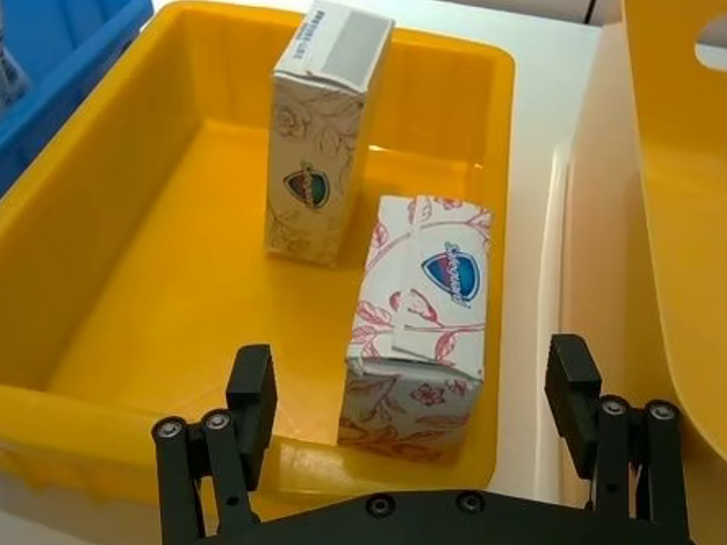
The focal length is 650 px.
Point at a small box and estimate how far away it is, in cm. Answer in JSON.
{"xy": [328, 71], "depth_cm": 22.6}
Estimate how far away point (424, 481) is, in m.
0.166
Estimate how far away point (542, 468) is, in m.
0.245
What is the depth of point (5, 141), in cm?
24.1
